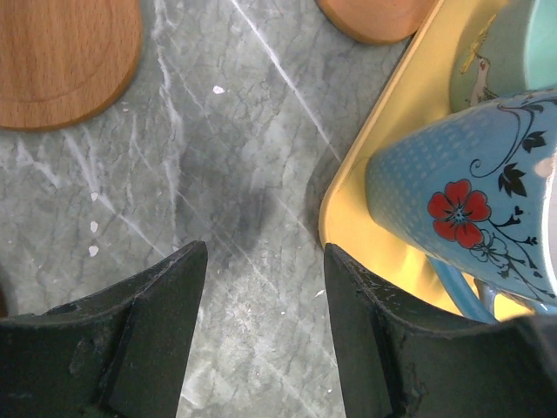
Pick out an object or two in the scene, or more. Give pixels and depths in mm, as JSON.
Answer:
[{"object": "yellow tray", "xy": [348, 213], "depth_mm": 194}]

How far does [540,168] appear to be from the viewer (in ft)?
0.329

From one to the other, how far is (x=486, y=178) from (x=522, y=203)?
0.015 m

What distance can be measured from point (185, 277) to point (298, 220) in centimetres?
8.4

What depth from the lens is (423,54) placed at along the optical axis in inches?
8.05

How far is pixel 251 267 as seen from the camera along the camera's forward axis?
0.179 m

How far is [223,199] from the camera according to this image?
170 mm

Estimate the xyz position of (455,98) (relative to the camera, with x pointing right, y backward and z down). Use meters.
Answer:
(0.111, -0.210, -0.070)

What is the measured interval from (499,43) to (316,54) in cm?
9.1

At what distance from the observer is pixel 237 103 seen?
0.549 ft

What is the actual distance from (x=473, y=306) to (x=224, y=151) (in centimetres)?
16.3

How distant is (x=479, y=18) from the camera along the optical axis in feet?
0.719

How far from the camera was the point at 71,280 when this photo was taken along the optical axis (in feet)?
0.485

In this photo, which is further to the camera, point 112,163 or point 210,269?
point 210,269

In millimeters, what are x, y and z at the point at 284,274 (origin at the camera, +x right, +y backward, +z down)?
(4, -187, 35)

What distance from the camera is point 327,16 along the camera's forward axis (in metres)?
0.178

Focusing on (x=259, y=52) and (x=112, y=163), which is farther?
(x=259, y=52)

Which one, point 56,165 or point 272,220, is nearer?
point 56,165
